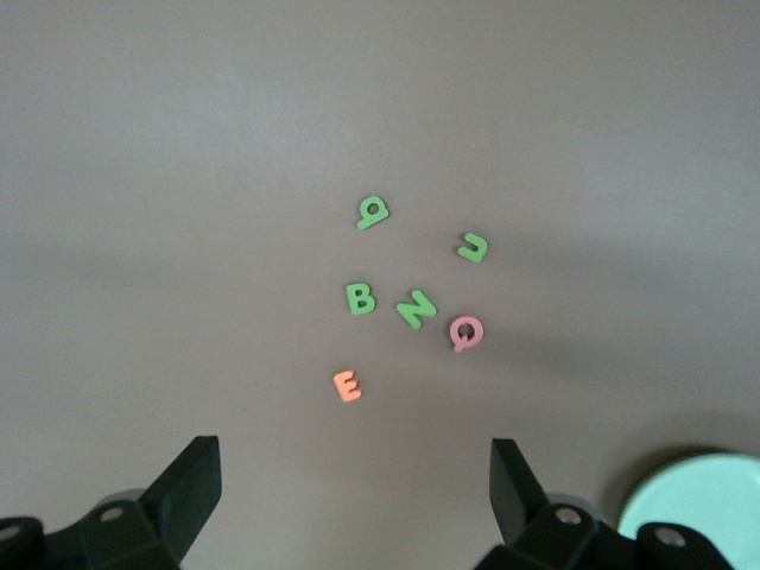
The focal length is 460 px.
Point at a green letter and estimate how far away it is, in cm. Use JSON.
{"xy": [407, 309], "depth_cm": 46.6}
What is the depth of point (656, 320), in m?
0.461
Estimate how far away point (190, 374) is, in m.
0.498
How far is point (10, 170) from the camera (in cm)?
45.7
